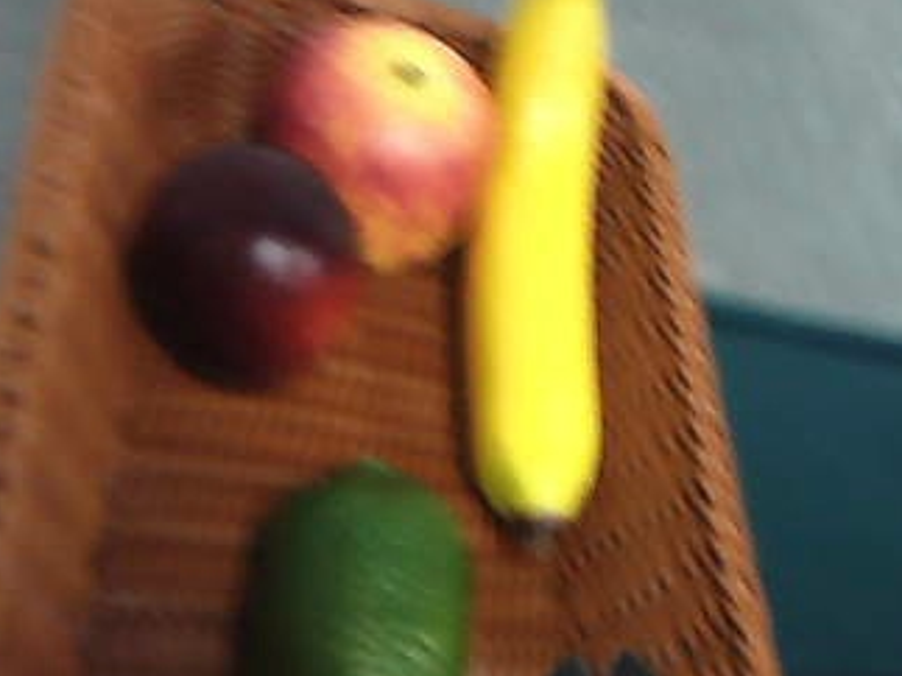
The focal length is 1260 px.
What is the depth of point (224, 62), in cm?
41.5
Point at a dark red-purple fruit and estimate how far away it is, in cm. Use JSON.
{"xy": [241, 263], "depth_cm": 32.8}
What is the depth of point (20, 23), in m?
0.423
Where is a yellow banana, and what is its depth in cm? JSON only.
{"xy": [540, 252], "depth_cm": 39.6}
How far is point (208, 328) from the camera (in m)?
0.337
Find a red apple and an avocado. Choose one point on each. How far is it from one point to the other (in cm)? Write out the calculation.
Red apple: at (389, 135), depth ≈ 36.6 cm
Avocado: at (353, 629), depth ≈ 28.6 cm
Difference across the image ≈ 12.8 cm
Depth difference = 36.6 − 28.6 = 8.0 cm
Straight-line distance = √(difference across the image² + depth difference²) = √(12.8² + 8.0²) = 15.1 cm
